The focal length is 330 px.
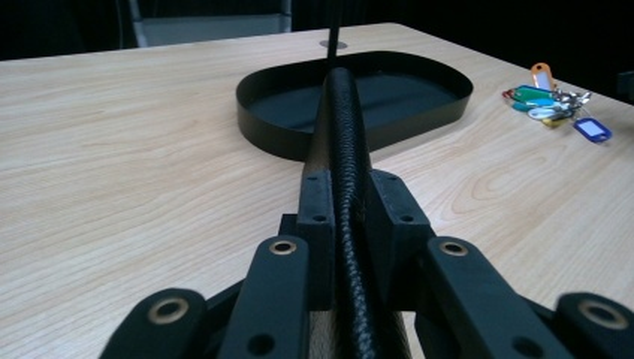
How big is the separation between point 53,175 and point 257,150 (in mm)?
154

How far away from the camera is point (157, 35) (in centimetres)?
149.4

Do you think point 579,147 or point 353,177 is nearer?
point 353,177

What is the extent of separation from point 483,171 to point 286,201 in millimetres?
189

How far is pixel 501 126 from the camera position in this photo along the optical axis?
378mm

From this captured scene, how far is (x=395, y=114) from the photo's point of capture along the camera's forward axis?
37.3 cm

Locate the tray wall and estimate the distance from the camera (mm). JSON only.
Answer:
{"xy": [277, 135], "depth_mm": 273}

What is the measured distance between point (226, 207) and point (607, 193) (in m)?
0.334

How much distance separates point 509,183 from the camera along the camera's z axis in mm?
291

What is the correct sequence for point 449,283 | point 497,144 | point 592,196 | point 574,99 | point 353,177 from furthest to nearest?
1. point 574,99
2. point 497,144
3. point 592,196
4. point 353,177
5. point 449,283

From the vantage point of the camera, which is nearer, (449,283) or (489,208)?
(449,283)

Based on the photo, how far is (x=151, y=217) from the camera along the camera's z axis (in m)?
0.217

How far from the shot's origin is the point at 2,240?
0.629 feet

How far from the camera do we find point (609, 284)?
21.2cm

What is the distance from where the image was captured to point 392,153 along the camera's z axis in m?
0.310

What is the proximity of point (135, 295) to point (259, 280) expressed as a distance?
14.9cm

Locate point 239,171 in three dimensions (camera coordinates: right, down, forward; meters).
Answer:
(-0.063, -0.007, 0.265)

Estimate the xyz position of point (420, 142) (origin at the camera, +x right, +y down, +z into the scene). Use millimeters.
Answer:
(105, -38, 330)
